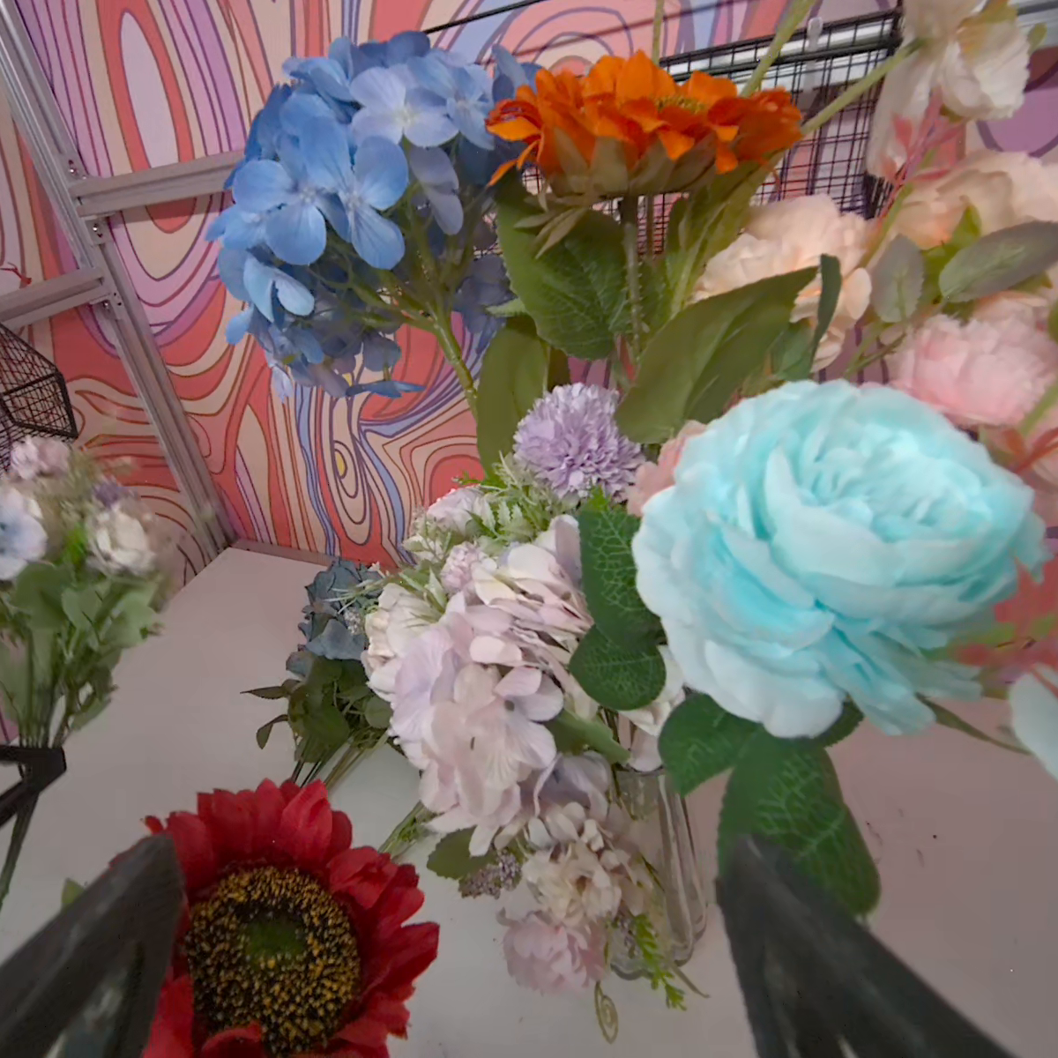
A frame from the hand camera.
For the pink peony at (x=556, y=957) versus the lilac pompom at (x=574, y=450) in the camera frame, the vertical direction is down.
Considering only the image's vertical axis, the way the red sunflower at (x=298, y=953) lies from the lilac pompom at (x=574, y=450) is down.
the depth move for the red sunflower at (x=298, y=953) to reach the lilac pompom at (x=574, y=450), relative to the camera, is farther
In this photo, the way the pink peony at (x=556, y=957) must go, left or right, to reach the red sunflower at (x=298, y=953) is left.
The horizontal direction the red sunflower at (x=298, y=953) must move in the image to reach the lilac pompom at (x=574, y=450) is right.
